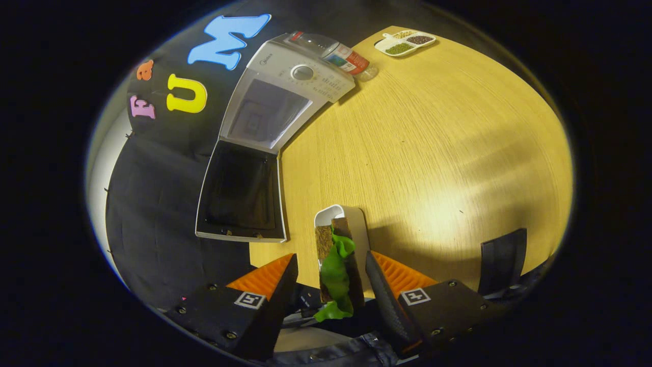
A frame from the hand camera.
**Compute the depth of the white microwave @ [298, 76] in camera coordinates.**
~26 cm

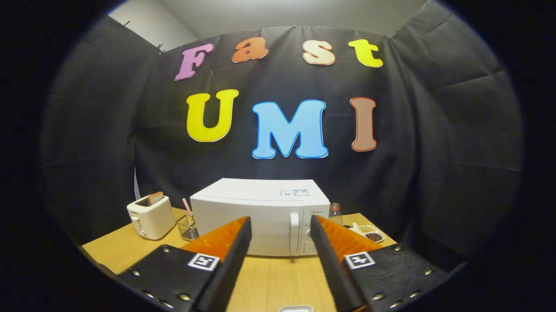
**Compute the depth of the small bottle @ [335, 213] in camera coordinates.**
~44 cm

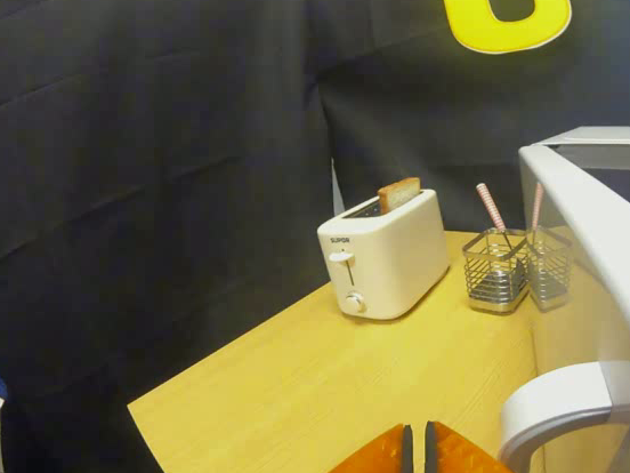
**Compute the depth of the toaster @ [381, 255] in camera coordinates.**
~51 cm

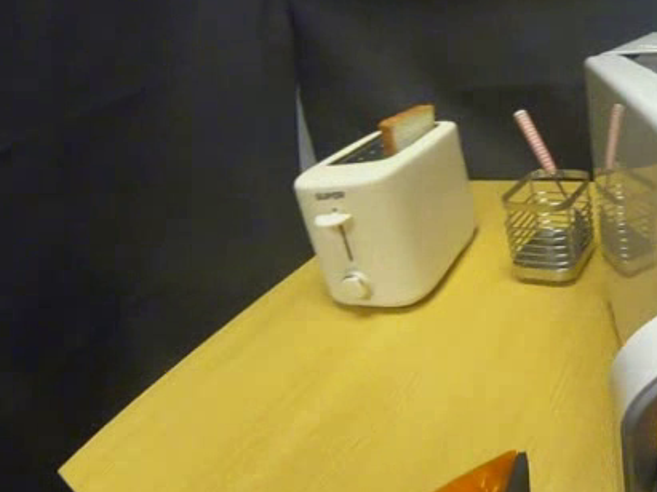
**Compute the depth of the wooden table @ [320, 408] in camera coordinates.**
~45 cm

